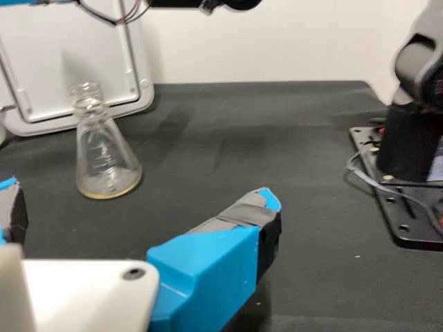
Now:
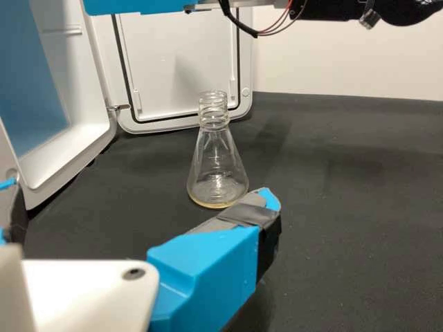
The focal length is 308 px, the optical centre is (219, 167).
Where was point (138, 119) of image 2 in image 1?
[27, 120]
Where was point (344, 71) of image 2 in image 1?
[240, 59]
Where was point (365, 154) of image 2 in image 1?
[254, 132]
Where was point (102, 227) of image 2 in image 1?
out of view
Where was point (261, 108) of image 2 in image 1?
[167, 99]
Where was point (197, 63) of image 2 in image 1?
[87, 57]
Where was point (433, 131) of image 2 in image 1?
[314, 106]
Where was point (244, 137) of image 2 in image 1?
[146, 129]
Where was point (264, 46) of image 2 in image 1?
[164, 38]
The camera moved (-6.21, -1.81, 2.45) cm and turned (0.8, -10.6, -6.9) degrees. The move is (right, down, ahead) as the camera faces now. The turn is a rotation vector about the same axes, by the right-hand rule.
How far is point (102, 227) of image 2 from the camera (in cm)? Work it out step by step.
Match in image 1: out of view, so can't triangulate
Estimated depth ~ 35.6 cm
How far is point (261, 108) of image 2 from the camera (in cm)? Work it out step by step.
Match in image 1: (167, 99)
Lens distortion: small
With the camera's turn undone = (167, 99) rotated by (-0.8, 10.6, 6.9) degrees = (233, 102)
Parallax in x = 233 - 261 = -28 px
Pixels from centre = 233 - 219 = 14 px
Depth = (focal length * move right - pixels from centre * move ahead) / parallax = (308 * (-6.21) - 14 * 2.45) / (-28) = (-1912.68 - 34.3) / (-28) = -1946.98 / (-28) = 69.5 cm
